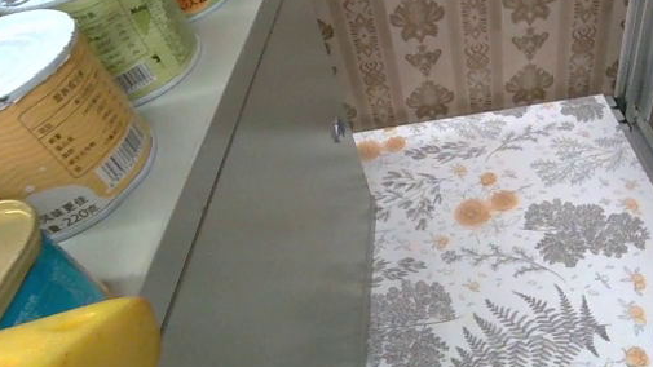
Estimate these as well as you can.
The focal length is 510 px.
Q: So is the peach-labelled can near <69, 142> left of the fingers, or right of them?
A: That's left.
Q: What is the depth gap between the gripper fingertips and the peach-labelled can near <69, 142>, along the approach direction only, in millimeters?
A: Estimated 93 mm.
